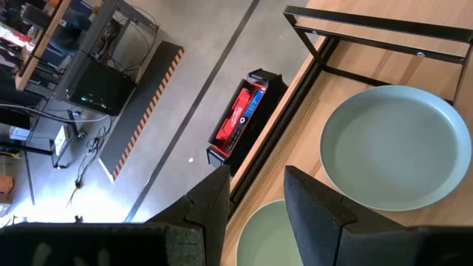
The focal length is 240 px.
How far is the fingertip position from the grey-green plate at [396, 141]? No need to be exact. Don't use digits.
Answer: Thirty-four centimetres.
